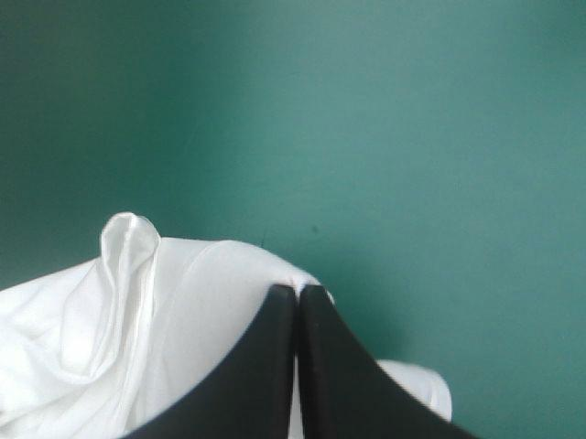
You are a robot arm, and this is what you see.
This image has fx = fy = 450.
Not the pixel distance, the real one: how far is point (x=367, y=248) from point (x=317, y=103) in millimeters? Digits only.
Answer: 103
Depth estimate for point (x=383, y=363), please. Report lengths in millimeters. Digits only.
Answer: 270
Say the depth of point (x=559, y=365). Report lengths in millimeters. Digits only.
Answer: 262
What is the distance between the camera and point (x=317, y=103) in millimeters? Digits only.
Answer: 308
How much distance separates the camera from point (x=498, y=174) in millimeters? Digits only.
Answer: 286
